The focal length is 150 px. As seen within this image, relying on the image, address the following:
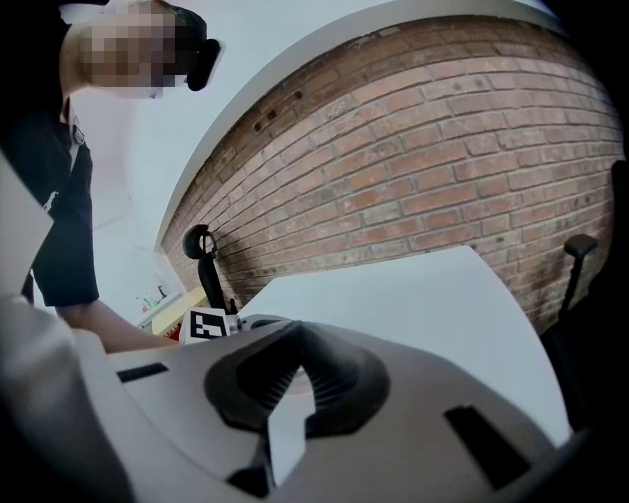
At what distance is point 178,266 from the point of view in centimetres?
142.8

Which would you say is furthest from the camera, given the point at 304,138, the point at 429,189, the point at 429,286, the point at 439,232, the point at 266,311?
the point at 266,311

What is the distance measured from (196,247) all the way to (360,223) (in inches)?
28.19

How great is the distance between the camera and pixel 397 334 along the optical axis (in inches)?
9.51

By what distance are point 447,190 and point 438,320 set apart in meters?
0.338

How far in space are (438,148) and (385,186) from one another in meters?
0.182

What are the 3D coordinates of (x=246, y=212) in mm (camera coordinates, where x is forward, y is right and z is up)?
(637, -307, 176)

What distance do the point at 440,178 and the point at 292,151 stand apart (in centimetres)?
45.3

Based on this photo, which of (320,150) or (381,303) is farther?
(320,150)

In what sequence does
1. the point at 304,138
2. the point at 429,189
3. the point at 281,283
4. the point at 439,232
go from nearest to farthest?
1. the point at 429,189
2. the point at 439,232
3. the point at 304,138
4. the point at 281,283

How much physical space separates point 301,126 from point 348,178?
22.8cm

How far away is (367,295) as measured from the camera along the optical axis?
380 mm

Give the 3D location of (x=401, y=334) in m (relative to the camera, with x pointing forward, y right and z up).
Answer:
(0.237, 0.160, -0.152)

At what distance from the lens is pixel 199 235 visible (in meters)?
0.634

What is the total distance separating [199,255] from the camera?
607 mm

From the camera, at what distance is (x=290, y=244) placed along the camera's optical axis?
0.616m

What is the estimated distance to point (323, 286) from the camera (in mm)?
509

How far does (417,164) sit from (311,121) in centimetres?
33.4

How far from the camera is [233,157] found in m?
0.538

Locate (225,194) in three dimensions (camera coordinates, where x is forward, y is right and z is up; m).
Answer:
(0.644, -0.430, 0.277)

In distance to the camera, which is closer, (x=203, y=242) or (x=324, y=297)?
(x=324, y=297)

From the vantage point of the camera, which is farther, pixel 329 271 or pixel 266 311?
pixel 329 271

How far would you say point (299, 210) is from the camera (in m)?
0.533
